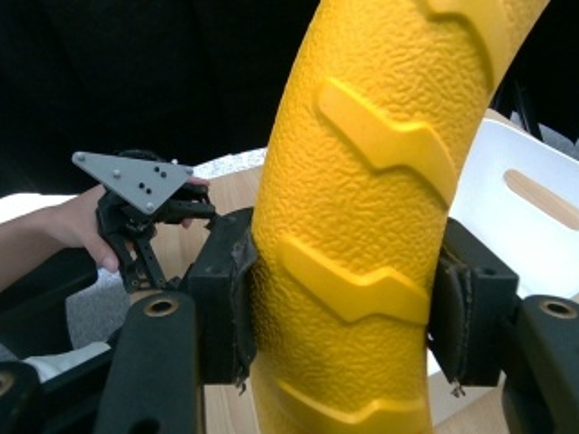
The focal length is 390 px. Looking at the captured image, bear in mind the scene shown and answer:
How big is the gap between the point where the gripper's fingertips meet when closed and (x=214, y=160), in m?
1.384

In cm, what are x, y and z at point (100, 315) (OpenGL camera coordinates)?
(-59.1, -30.9, -124.5)

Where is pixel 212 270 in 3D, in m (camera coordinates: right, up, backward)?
(-0.014, -0.010, -0.074)

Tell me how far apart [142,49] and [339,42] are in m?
1.238

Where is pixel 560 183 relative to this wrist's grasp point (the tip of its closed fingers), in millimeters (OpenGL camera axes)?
(212, 34, -205)

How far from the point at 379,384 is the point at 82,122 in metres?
1.322

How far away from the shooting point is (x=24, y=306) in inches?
19.54

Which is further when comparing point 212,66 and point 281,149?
point 212,66

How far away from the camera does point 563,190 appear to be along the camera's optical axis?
0.318 m

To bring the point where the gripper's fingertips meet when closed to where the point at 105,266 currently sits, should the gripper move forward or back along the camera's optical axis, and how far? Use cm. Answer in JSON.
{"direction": "forward", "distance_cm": 23.6}

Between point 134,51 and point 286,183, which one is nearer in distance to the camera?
point 286,183

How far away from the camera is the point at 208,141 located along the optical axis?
1.402m

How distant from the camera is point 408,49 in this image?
64 mm

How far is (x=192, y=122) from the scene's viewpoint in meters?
1.335

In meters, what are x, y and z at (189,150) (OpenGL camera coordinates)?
(-0.351, 0.232, -1.390)

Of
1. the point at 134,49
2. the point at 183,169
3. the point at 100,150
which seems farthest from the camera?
the point at 100,150

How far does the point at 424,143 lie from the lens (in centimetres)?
6.8

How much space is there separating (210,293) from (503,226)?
0.391 meters

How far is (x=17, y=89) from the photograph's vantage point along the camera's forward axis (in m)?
1.084

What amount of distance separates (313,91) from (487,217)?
387 millimetres

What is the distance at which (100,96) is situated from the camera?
117.1 cm

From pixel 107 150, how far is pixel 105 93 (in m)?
0.189

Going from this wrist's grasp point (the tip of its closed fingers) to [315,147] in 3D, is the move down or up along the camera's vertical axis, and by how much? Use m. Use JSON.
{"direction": "up", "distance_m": 0.019}

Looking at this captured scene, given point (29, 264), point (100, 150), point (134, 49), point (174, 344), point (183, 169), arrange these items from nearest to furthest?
point (174, 344)
point (183, 169)
point (29, 264)
point (134, 49)
point (100, 150)

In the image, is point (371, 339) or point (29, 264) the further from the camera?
point (29, 264)

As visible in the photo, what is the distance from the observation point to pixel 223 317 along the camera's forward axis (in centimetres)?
7.3

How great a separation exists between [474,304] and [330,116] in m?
0.043
